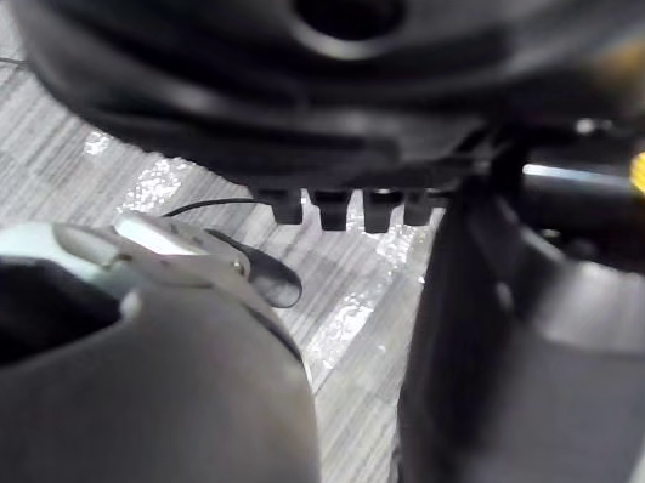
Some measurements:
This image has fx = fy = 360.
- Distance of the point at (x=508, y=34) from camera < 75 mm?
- yep
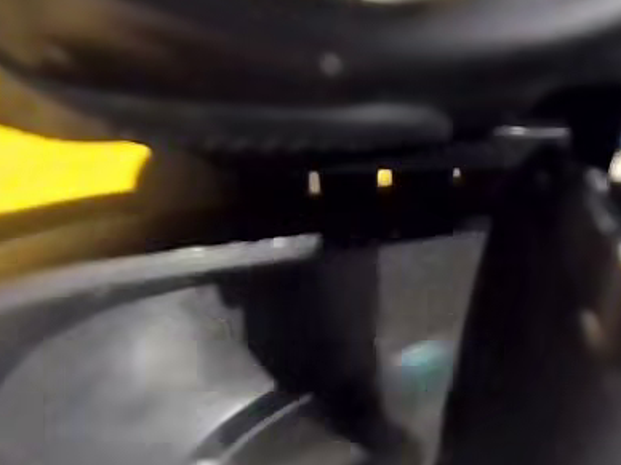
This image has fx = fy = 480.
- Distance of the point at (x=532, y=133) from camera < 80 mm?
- yep
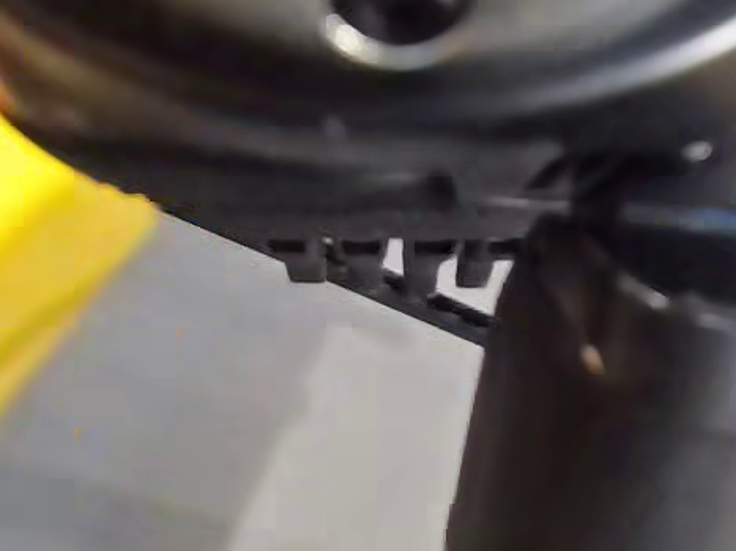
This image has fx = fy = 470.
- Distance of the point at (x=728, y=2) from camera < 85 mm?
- yep
